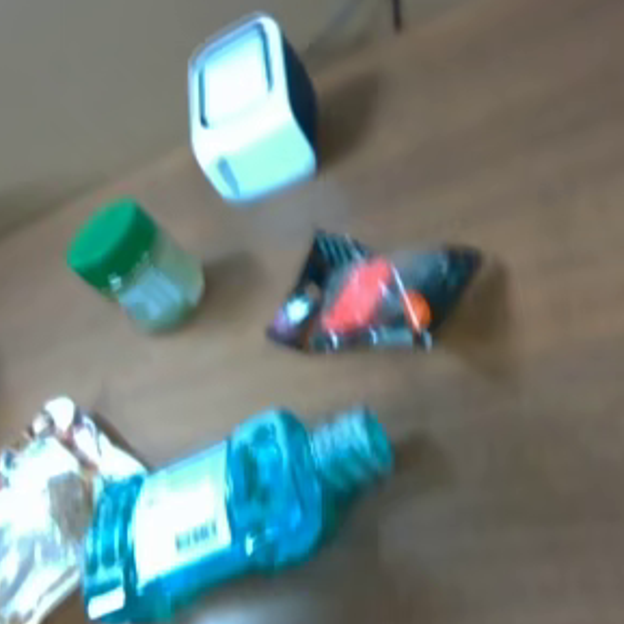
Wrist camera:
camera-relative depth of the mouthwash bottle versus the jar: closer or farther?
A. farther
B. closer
B
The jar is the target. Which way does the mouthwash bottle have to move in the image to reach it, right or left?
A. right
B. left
B
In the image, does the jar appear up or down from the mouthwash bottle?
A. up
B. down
A
